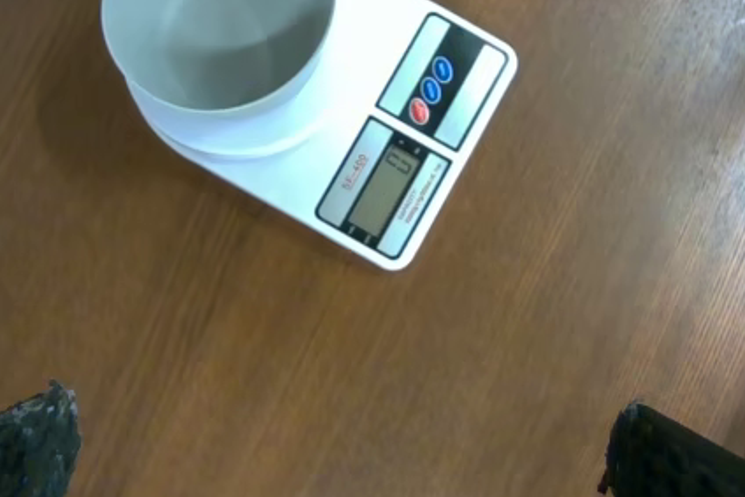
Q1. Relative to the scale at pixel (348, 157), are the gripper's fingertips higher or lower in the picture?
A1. In the picture, the gripper's fingertips appear lower than the scale at pixel (348, 157).

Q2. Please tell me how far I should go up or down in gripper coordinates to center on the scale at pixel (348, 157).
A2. The up/down offset of the scale at pixel (348, 157) from the tool axis, in the end effector's frame, is 3.6 centimeters down.

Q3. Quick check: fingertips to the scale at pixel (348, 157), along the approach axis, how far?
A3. Around 24.6 centimeters forward.

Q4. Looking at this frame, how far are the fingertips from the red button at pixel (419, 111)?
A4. About 26.4 centimeters straight-line.

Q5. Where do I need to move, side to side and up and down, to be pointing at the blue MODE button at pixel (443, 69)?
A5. The offset is 5.4 centimeters right and 0.9 centimeters up.

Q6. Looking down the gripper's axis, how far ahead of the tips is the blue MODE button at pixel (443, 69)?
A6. I'd say 27.4 centimeters.

